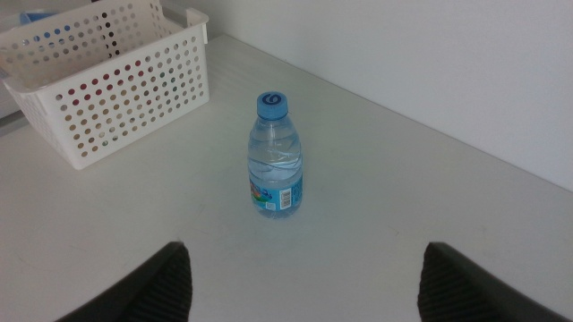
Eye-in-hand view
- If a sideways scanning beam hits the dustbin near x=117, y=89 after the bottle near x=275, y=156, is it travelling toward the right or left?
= left
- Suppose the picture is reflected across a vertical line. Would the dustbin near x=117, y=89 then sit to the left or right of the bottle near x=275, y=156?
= right
